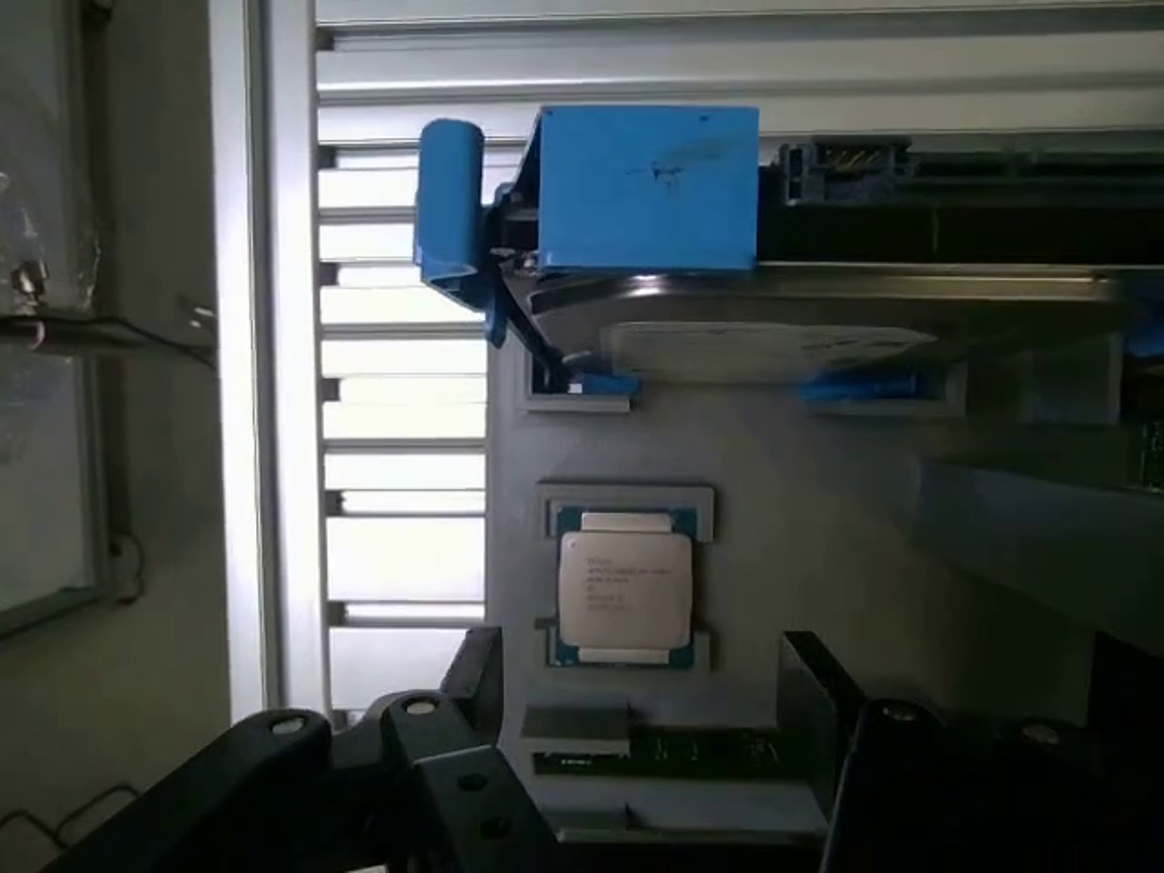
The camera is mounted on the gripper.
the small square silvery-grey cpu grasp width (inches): 1.7
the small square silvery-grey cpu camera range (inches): 8.9
